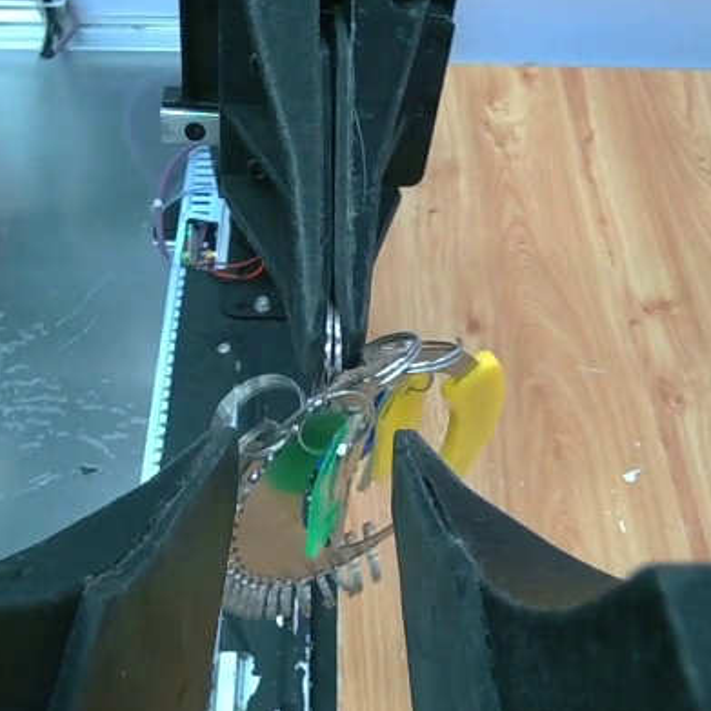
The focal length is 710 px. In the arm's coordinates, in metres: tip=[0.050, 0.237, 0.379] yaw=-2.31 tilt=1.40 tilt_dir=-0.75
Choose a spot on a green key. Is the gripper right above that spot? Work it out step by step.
Green key: pixel (320, 519)
Where the gripper would land: (312, 461)
Offset right in the image ≈ 0.002 m
Offset up in the image ≈ -0.007 m
Image right, in the arm's axes = (cos(yaw), sin(yaw)) = (cos(-2.31), sin(-2.31)) = (-0.674, -0.739)
Image up, in the arm's axes = (-sin(yaw), cos(yaw)) = (0.739, -0.674)
Move = offset right · image right + offset up · image up = 0.002 · (-0.674, -0.739) + (-0.007) · (0.739, -0.674) = (-0.007, 0.003) m
New position = tip + move = (0.050, 0.237) + (-0.007, 0.003) = (0.043, 0.240) m
Distance to move = √((-0.007)² + 0.003²) = 0.008 m
Lined up (within 0.02 m)? 0.008 < 0.02, so yes
